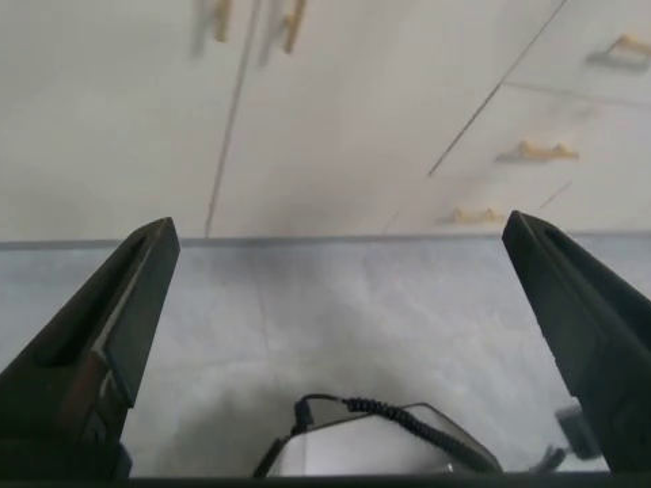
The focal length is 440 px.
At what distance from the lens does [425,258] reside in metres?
1.18

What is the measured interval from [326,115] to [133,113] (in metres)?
0.27

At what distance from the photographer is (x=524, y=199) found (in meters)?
1.06

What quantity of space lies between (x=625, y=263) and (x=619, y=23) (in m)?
1.07

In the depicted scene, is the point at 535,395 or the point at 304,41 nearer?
the point at 304,41

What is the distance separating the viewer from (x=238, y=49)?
0.53 metres

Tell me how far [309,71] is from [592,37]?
43.5cm

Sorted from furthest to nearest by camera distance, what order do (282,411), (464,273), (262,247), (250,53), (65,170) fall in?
(464,273) → (262,247) → (282,411) → (65,170) → (250,53)

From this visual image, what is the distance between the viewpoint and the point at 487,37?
605mm

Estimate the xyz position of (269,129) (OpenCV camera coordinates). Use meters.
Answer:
(-0.085, -0.171, 0.654)

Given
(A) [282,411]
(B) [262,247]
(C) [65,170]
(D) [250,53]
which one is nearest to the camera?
(D) [250,53]

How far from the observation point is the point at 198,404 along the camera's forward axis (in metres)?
0.79

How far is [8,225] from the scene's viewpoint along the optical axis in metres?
0.67

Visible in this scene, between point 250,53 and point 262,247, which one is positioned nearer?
point 250,53

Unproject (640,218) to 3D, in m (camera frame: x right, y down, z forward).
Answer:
(0.965, -0.077, 1.348)

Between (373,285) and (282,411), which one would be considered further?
(373,285)

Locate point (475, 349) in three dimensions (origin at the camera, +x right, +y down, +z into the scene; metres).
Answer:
(0.368, 0.260, 1.079)

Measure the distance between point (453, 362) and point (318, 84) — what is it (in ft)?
2.39

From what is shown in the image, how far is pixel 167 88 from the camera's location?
0.55 metres

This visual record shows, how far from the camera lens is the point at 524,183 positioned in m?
1.00

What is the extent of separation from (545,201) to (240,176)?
781 mm

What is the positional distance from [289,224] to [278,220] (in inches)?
1.29

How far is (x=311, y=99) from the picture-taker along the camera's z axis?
2.050ft
